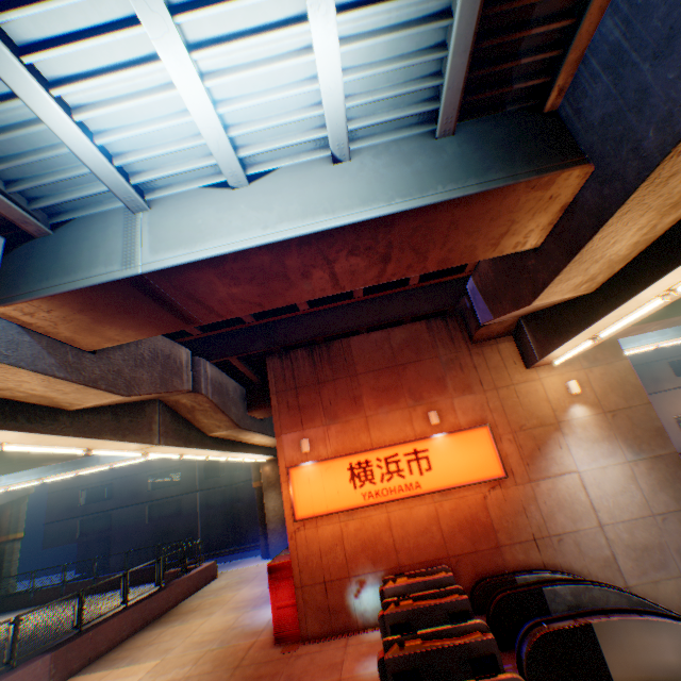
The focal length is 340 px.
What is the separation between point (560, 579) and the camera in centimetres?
789

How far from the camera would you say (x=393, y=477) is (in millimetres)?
10828

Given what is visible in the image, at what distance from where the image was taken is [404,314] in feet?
42.6

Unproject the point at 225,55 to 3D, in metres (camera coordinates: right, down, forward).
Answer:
(-1.47, -3.62, 4.33)

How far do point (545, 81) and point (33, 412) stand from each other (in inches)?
449

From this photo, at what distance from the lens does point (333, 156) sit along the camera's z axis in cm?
557

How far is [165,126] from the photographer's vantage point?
4840 millimetres

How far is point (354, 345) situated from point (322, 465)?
14.3ft

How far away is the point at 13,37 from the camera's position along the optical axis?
3.79 meters

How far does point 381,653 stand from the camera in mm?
6242

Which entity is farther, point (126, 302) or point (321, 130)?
point (126, 302)

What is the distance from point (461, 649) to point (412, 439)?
18.5 feet

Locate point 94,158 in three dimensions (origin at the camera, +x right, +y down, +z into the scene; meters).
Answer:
(-3.48, -2.58, 4.81)

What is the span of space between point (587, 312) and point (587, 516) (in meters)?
6.37

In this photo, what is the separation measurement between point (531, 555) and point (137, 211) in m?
13.0

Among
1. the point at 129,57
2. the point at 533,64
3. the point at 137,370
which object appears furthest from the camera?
the point at 137,370

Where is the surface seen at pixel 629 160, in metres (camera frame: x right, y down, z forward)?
(3.82, -2.38, 4.50)

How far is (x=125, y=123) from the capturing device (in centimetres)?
484

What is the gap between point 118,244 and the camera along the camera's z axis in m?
5.66

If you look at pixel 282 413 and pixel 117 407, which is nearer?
pixel 117 407

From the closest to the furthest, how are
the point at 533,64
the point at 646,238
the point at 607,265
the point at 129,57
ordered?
1. the point at 129,57
2. the point at 533,64
3. the point at 646,238
4. the point at 607,265

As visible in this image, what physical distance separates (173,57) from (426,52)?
3.28m

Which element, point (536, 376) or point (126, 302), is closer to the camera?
point (126, 302)
